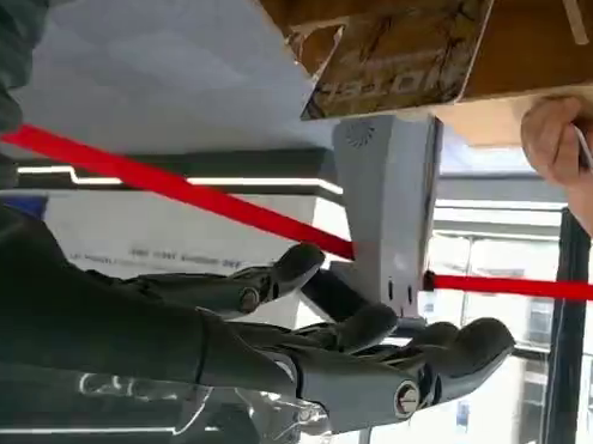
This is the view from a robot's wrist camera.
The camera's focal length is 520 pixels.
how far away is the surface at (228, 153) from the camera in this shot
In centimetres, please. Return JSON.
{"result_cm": 374.5}
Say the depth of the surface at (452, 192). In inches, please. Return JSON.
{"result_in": 141.0}
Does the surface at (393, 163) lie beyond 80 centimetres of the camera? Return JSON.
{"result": true}
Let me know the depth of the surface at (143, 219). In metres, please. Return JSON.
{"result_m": 4.052}
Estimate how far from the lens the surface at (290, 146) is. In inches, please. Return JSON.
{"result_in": 134.5}
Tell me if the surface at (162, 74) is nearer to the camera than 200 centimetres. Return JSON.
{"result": false}
